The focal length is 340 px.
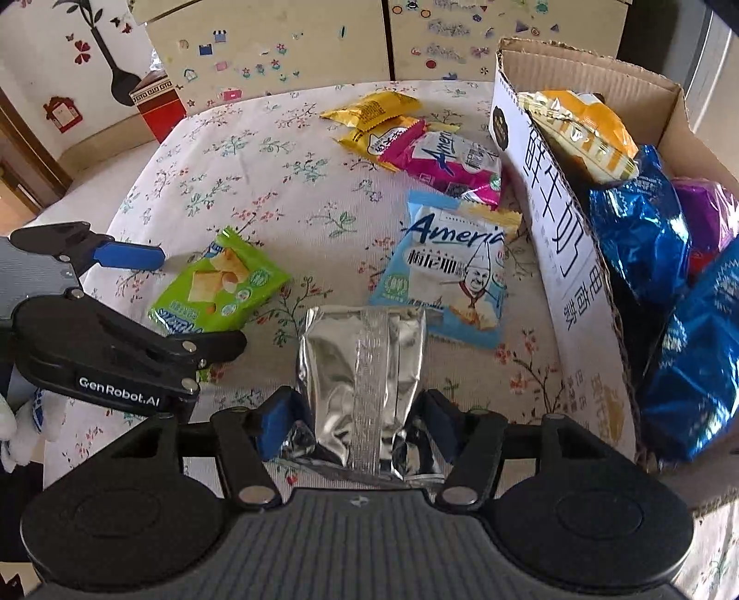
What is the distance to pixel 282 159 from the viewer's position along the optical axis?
0.263 metres

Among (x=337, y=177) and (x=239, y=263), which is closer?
(x=239, y=263)

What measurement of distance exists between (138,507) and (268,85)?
1.362ft

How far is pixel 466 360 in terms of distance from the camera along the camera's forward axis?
0.549 ft

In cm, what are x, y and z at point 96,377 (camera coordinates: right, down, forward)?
(-9.4, 2.3, 9.4)

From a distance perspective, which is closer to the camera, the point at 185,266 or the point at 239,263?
the point at 239,263

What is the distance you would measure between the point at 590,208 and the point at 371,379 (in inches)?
4.49

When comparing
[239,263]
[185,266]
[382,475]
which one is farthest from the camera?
[185,266]

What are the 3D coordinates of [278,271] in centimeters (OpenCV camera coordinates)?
(-4.7, -2.5, 19.5)

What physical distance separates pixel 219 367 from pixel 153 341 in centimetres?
6.2

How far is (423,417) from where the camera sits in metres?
0.121

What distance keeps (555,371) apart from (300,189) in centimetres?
20.9

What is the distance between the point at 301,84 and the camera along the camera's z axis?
323mm

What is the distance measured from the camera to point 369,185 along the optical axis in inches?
9.16

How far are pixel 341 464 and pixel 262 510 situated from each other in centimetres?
6.7

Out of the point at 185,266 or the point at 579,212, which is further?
the point at 185,266

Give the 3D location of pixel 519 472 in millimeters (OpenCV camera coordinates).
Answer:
(71, 70, 128)

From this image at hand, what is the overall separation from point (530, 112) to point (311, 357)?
0.586ft

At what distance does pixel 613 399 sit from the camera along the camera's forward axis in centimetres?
10.0

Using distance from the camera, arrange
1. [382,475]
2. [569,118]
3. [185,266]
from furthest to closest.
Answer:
[185,266], [569,118], [382,475]

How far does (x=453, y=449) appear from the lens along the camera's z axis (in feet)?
0.310

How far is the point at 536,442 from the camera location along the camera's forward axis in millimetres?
78

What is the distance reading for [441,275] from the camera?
0.177 m
